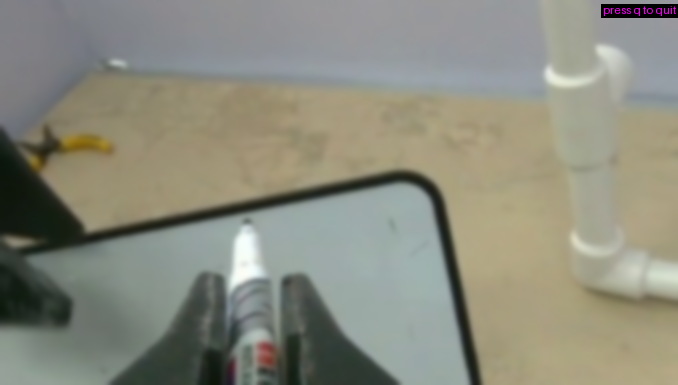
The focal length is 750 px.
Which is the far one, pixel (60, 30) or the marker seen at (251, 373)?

Pixel (60, 30).

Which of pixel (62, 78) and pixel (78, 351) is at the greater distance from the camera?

Pixel (62, 78).

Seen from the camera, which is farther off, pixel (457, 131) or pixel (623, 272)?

Pixel (457, 131).

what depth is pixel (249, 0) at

33.9 inches.

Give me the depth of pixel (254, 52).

35.9 inches.

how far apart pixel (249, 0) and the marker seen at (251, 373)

31.2 inches.

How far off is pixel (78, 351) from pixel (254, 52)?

22.4 inches.

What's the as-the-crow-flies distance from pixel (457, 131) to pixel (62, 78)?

23.3 inches.

